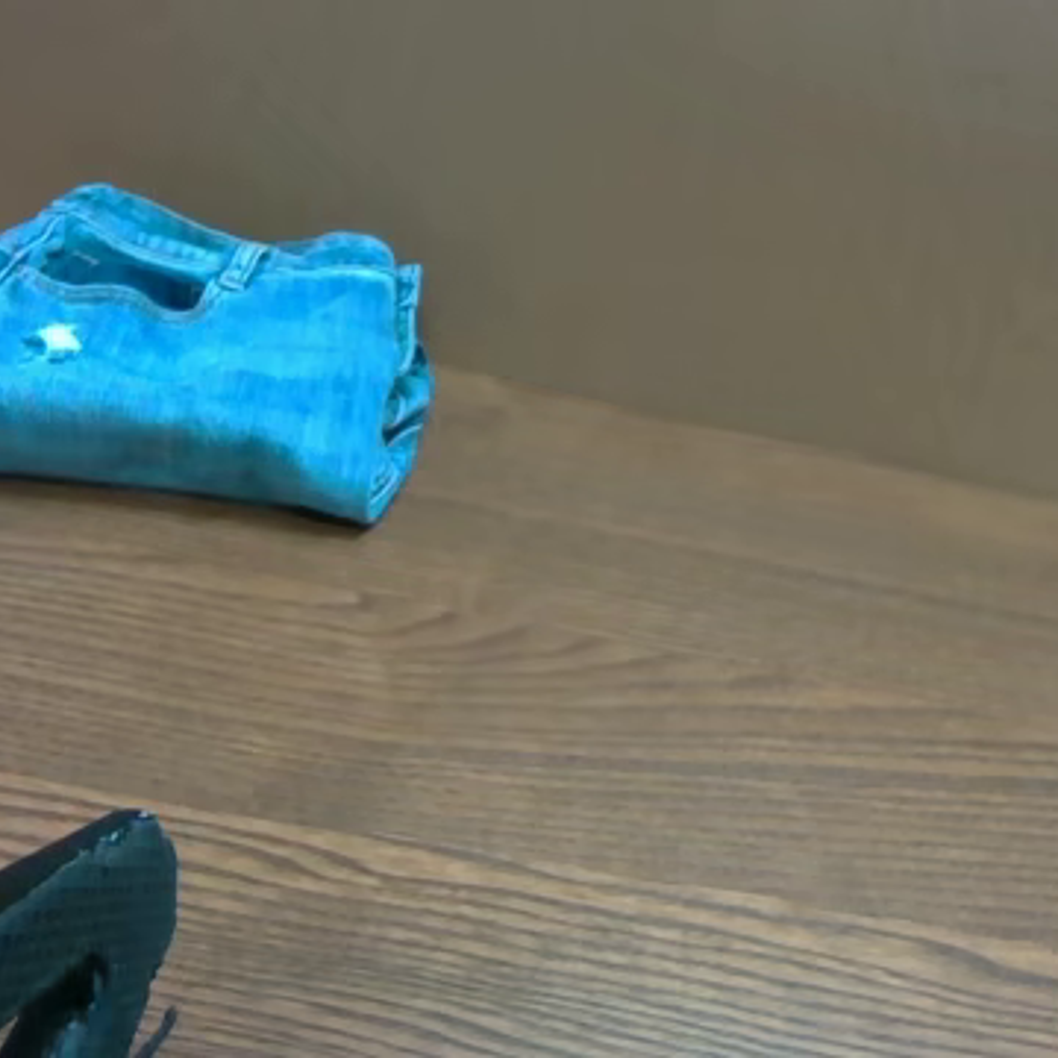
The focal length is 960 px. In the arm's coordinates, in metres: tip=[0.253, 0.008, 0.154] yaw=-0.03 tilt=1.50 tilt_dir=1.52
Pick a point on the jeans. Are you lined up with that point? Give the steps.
Jeans: pixel (142, 351)
Going straight down, the gripper lands: below the image
Error right in the image ≈ -0.199 m
Error up in the image ≈ 0.344 m
Image right, in the arm's axes = (cos(yaw), sin(yaw)) = (cos(-0.03), sin(-0.03)) = (1.000, -0.030)
Image up, in the arm's axes = (-sin(yaw), cos(yaw)) = (0.030, 1.000)
Move = error right * image right + error up * image up = -0.199 * (1.000, -0.030) + 0.344 * (0.030, 1.000) = (-0.189, 0.350) m
Target = tip + move = (0.253, 0.008) + (-0.189, 0.350) = (0.064, 0.358) m
Distance to move = sqrt((-0.189)^2 + 0.350^2) = 0.398 m
Lined up (within 0.02 m)? 0.398 >= 0.02, so no
